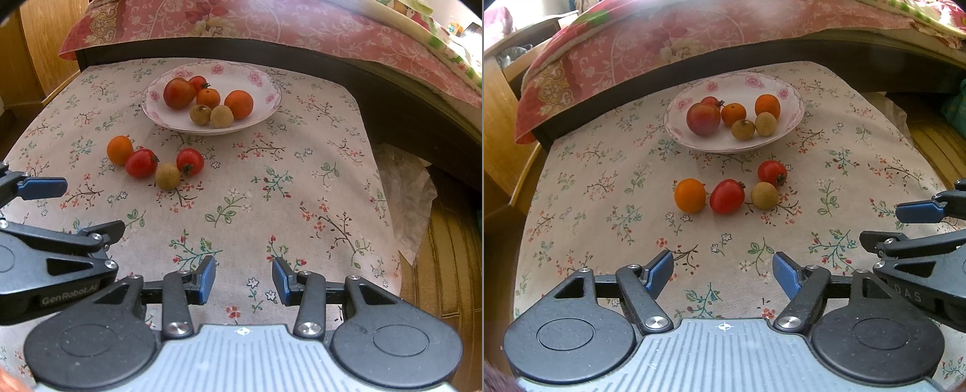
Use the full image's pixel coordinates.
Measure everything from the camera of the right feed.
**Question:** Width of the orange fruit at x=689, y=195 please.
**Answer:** Roughly 0.031 metres

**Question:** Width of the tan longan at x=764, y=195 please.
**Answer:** Roughly 0.027 metres

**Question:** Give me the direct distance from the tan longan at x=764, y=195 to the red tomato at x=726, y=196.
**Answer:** Roughly 0.035 metres

